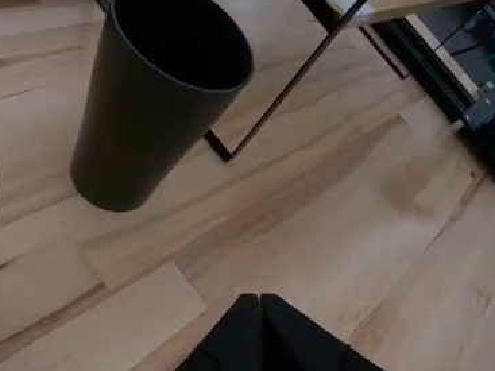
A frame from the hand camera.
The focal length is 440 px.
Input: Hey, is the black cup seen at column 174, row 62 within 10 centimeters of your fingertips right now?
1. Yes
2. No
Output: 2
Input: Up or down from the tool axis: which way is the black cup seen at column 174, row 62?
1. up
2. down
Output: 1
